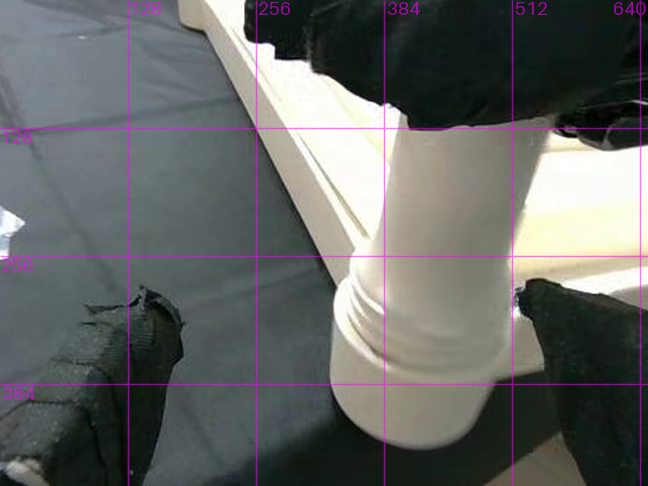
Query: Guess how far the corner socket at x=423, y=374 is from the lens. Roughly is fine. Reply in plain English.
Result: The corner socket at x=423, y=374 is at a depth of 0.17 metres.
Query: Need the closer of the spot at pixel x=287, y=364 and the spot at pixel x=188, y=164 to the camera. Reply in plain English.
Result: Of the spot at pixel x=287, y=364 and the spot at pixel x=188, y=164, the shallower in depth is the spot at pixel x=287, y=364.
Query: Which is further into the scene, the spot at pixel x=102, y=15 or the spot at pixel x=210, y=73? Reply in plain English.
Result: Between the spot at pixel x=102, y=15 and the spot at pixel x=210, y=73, the greater distance from the camera belongs to the spot at pixel x=102, y=15.
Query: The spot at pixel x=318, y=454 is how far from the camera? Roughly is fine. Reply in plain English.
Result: As far as I can tell, the spot at pixel x=318, y=454 is 0.19 metres from the camera.
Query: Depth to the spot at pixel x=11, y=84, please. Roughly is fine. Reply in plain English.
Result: The camera sees the spot at pixel x=11, y=84 at a depth of 0.42 metres.
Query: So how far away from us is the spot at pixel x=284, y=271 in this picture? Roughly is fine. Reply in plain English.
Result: Along the camera's viewing axis, the spot at pixel x=284, y=271 is 0.26 metres out.
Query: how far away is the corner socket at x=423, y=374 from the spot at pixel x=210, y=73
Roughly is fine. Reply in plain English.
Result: Measured in 3D, the distance from the spot at pixel x=210, y=73 to the corner socket at x=423, y=374 is 0.36 metres.
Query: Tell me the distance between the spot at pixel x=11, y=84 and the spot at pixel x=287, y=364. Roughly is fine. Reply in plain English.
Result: The 3D distance between the spot at pixel x=11, y=84 and the spot at pixel x=287, y=364 comes to 0.34 metres.
